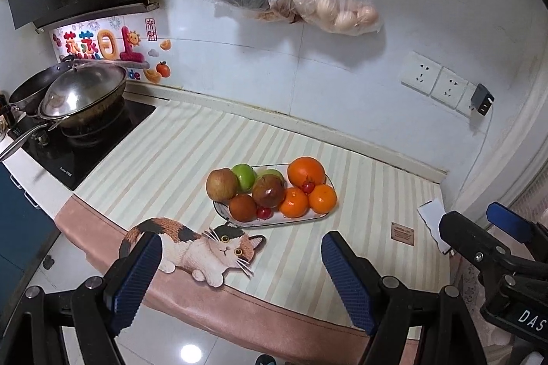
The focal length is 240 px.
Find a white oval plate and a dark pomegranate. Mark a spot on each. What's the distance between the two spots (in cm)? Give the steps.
White oval plate: pixel (312, 215), depth ≈ 49.1 cm
Dark pomegranate: pixel (267, 191), depth ≈ 44.7 cm
Gap across the image ≈ 11.9 cm
Depth gap = 49.1 - 44.7 = 4.4 cm
Distance = sqrt(gap across the image^2 + depth gap^2) = sqrt(11.9^2 + 4.4^2) = 12.7 cm
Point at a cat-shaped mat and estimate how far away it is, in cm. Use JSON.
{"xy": [199, 249], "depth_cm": 45.5}
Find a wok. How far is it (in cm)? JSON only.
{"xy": [84, 95], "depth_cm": 54.0}
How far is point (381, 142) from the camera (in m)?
0.61
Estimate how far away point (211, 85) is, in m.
0.72
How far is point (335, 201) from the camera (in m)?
0.47
